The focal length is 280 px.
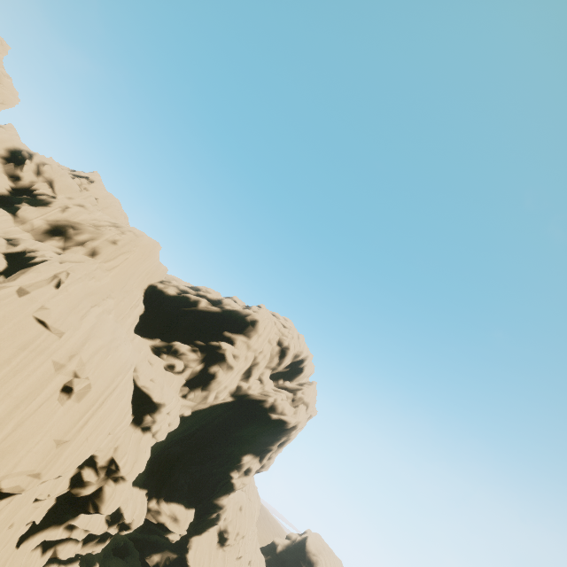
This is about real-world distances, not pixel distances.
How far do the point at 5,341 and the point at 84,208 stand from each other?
20.9 m

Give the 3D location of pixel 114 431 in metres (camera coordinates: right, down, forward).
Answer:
(-12.81, 11.19, 21.52)

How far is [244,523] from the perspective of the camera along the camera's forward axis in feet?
160

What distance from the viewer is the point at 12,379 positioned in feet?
49.7

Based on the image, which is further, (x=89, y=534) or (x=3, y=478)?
(x=89, y=534)

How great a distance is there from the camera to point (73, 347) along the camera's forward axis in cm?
1773

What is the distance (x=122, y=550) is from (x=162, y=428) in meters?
34.9

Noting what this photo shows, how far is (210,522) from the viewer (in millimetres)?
43094

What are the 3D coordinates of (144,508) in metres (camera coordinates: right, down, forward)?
(-16.55, 26.92, 33.84)

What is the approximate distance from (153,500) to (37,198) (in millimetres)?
37682

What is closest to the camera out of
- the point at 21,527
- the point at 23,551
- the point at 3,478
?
the point at 3,478

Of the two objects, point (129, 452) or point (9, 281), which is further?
point (129, 452)

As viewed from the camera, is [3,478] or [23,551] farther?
[23,551]

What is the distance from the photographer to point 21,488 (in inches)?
582

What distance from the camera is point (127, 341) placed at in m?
24.1

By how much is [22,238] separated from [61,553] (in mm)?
28352

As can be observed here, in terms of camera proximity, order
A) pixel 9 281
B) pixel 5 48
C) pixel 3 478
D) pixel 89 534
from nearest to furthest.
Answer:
pixel 3 478 → pixel 9 281 → pixel 89 534 → pixel 5 48

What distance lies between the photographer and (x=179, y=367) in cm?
3045

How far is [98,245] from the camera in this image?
26.1m

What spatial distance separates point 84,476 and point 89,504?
2.68m

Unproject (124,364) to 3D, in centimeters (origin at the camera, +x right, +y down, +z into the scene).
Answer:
(-1215, 619, 2166)

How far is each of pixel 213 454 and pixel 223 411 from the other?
6868mm

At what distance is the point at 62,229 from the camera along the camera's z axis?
84.9 feet
